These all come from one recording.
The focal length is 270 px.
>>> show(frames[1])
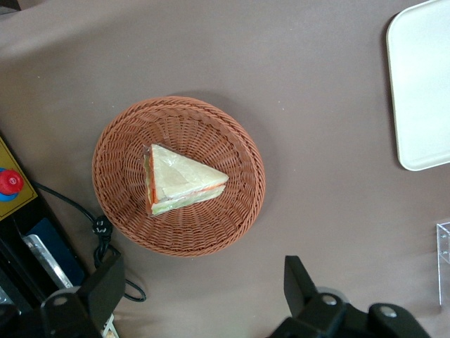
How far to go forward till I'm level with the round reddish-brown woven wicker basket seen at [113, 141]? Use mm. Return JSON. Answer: {"answer_mm": 300}
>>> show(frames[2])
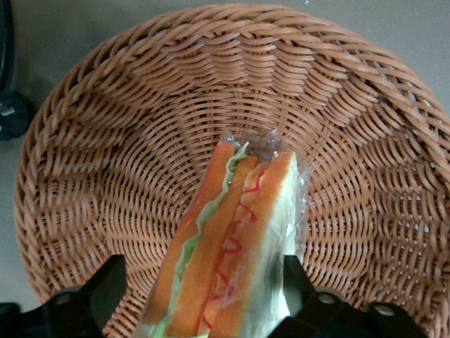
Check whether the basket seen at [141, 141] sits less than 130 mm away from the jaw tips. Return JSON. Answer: {"answer": true}
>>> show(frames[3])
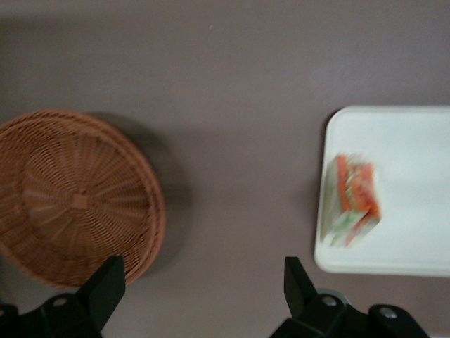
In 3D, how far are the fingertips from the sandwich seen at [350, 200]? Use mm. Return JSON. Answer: {"answer_mm": 291}
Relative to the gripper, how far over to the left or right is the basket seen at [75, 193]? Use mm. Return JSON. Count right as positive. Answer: {"right_mm": -237}
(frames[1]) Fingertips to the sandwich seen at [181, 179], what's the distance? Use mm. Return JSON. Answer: {"answer_mm": 269}
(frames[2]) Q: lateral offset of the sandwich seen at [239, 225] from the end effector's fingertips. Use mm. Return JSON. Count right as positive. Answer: {"right_mm": 18}
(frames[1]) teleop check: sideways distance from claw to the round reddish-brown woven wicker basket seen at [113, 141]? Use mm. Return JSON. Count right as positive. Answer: {"right_mm": -173}
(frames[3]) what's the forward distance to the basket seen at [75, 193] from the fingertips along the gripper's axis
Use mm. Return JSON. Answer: {"answer_mm": 284}
